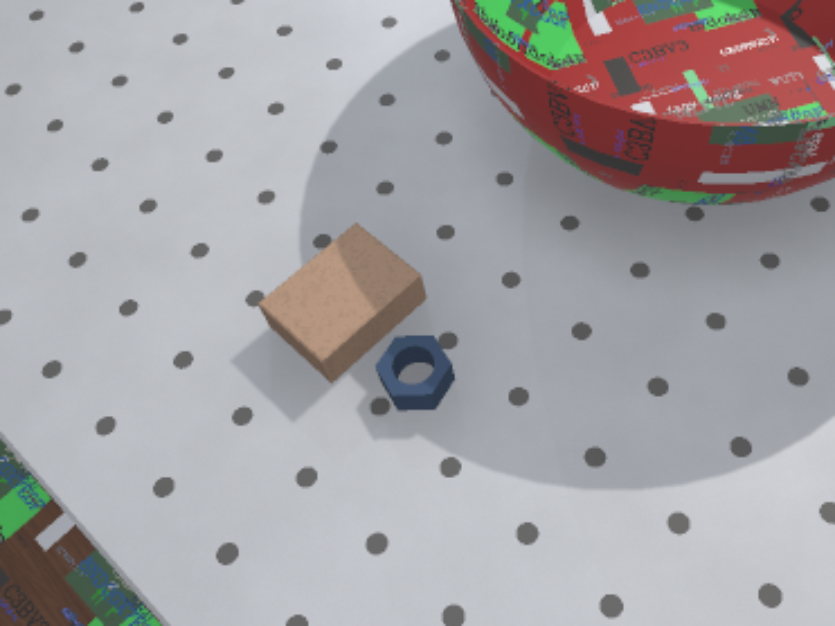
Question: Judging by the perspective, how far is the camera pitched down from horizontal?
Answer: 58°.

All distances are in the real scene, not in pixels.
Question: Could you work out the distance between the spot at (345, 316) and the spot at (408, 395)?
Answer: 4.1cm.

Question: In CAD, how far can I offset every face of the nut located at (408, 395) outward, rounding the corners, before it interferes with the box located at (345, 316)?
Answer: 1.0cm.

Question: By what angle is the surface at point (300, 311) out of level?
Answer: 0°.

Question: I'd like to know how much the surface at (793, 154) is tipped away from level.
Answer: 83°.

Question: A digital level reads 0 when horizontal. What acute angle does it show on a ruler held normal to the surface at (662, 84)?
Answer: 90°.

